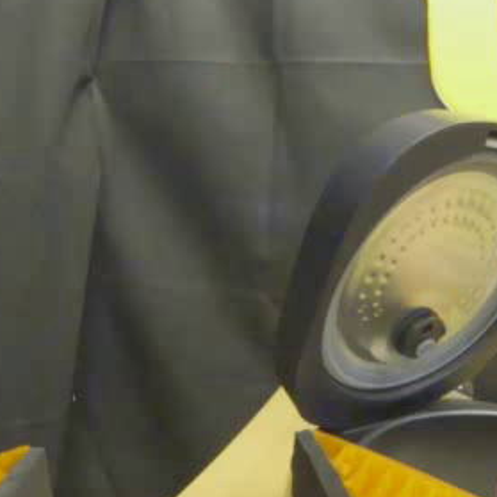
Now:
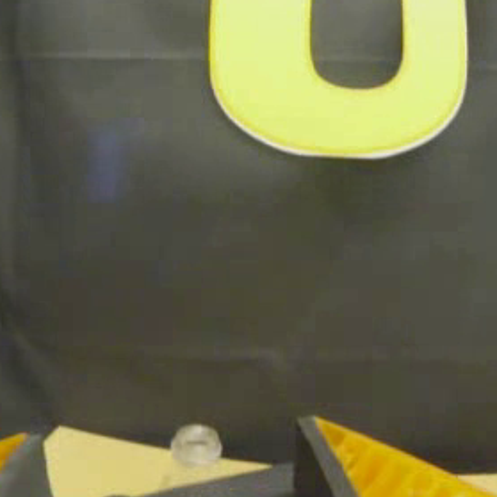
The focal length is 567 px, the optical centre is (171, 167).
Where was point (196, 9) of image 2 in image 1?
[415, 26]
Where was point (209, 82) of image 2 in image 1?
[430, 82]
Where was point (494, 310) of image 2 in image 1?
out of view
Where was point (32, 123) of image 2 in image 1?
[291, 112]
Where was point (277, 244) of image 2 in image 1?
hidden
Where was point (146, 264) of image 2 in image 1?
hidden
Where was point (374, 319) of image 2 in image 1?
out of view
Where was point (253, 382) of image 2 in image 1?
hidden
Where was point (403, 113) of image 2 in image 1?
out of view
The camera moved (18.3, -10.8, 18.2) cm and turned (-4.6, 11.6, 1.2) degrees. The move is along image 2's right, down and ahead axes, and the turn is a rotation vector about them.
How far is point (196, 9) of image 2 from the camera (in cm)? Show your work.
Match in image 1: (415, 26)
Lens distortion: too large to triangulate
Depth by eye ~ 66.1 cm
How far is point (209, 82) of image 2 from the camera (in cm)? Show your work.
Match in image 1: (430, 82)
Lens distortion: too large to triangulate
Depth by eye ~ 65.6 cm
